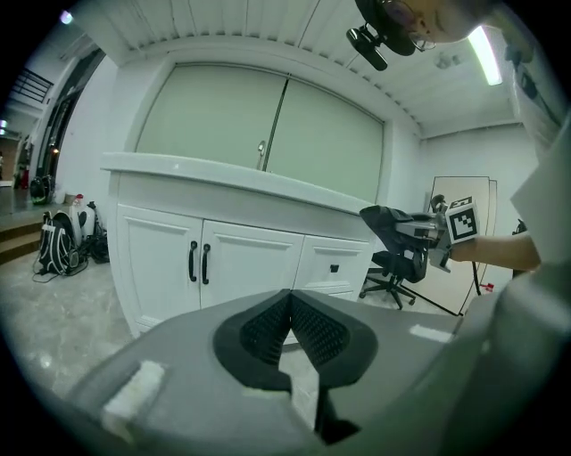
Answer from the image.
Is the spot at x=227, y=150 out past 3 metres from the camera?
No.
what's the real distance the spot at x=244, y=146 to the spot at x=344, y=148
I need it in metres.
Best guess: 1.27 metres.
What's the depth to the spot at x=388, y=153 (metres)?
It's 1.61 metres away.
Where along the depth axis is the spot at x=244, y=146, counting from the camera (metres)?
Approximately 1.29 metres.
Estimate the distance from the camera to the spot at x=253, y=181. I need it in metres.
0.30 metres, roughly.
